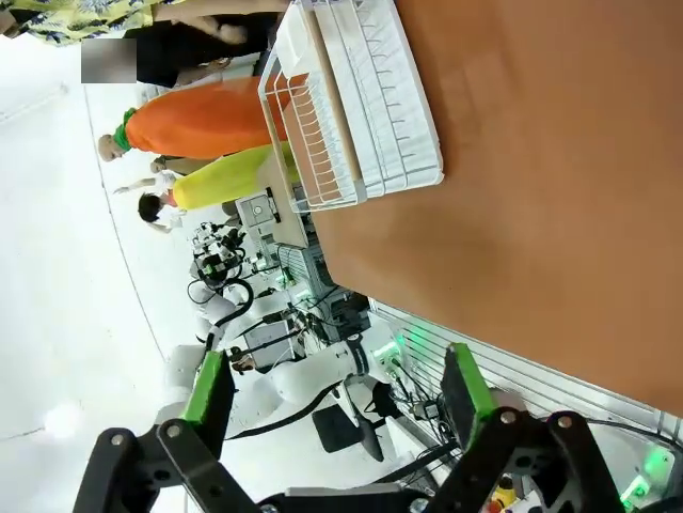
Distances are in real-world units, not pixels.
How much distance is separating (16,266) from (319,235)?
5268 mm

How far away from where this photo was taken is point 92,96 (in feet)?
13.987

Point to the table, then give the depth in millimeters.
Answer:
(534,181), 392 millimeters

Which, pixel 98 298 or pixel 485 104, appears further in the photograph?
pixel 98 298

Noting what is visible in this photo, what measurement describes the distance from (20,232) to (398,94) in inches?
227.68

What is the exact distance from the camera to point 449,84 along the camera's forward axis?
0.470 metres

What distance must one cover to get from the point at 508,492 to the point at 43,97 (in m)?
6.231

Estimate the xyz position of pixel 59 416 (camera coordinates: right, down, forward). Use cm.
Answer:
(-418.7, 224.4, 436.6)

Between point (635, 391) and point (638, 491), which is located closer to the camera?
point (635, 391)

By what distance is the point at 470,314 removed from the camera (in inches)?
23.62

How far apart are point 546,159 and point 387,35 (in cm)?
30.5

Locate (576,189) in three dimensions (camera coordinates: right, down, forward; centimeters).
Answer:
(23.6, -7.5, 33.8)

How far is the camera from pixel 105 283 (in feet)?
15.585

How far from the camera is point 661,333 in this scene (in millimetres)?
276

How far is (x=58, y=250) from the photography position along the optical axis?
4396mm

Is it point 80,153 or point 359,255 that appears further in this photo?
point 80,153

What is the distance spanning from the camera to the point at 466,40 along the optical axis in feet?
1.325

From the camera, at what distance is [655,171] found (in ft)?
0.799
